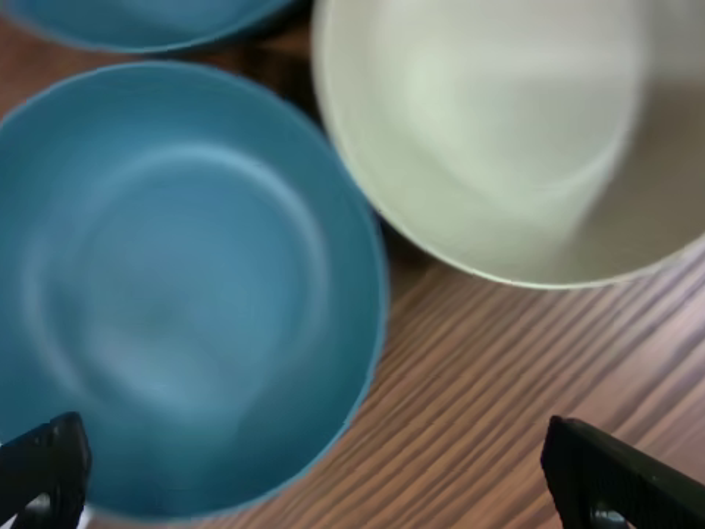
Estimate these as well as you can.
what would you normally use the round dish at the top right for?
it's normally used for holding or serving food.
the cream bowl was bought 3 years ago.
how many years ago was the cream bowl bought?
the cream bowl was bought 3 years ago.
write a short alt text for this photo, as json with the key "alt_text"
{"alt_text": "blue and cream bowls on a wood-grain table, seen from above between two black gripper fingers"}
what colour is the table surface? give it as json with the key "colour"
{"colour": "brown"}
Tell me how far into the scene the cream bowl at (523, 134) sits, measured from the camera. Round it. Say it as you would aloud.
twenty-five centimetres
